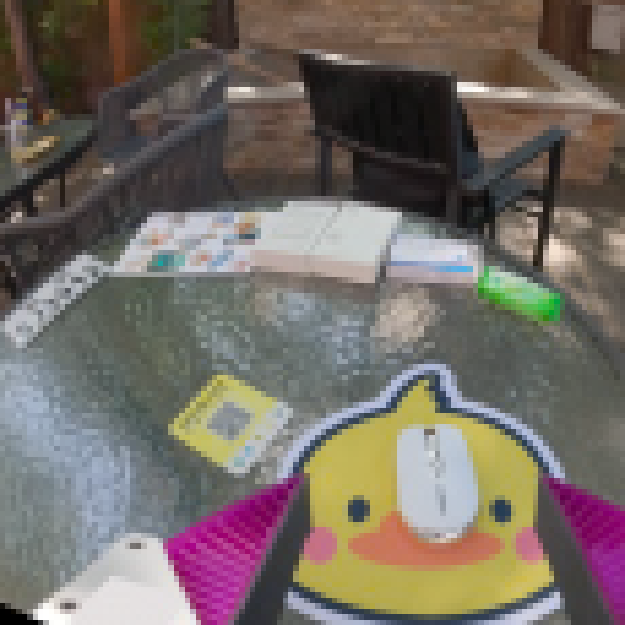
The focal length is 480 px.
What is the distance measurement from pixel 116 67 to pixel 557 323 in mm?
3607

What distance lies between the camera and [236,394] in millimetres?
431

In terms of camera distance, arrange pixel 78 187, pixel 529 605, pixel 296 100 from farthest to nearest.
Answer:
pixel 78 187
pixel 296 100
pixel 529 605

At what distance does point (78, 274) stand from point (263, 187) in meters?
1.80

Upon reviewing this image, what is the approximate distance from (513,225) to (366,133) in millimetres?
1125

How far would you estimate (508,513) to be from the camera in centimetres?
30.7

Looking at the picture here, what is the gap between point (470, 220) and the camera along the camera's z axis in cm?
114.3

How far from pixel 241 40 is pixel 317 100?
3263 mm

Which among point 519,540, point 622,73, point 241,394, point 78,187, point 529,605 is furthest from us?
point 622,73

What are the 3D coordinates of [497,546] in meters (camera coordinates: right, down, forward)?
(0.122, 0.167, 0.289)

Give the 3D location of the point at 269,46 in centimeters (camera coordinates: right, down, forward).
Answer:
(-49.7, -232.0, 373.2)

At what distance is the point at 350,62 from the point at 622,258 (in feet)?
4.76

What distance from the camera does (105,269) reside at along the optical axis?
0.62 metres

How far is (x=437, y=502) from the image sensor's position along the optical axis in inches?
11.77

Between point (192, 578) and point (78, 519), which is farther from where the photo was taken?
point (78, 519)

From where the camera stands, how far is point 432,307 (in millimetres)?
491

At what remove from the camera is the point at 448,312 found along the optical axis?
481 mm

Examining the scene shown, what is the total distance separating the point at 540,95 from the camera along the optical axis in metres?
2.05

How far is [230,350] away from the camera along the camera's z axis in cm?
47.5

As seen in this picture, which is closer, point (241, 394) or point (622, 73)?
point (241, 394)

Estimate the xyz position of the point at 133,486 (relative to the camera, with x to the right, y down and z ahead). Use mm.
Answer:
(-159, 144, 364)

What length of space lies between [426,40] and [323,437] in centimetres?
402.1

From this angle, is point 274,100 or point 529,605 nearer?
point 529,605
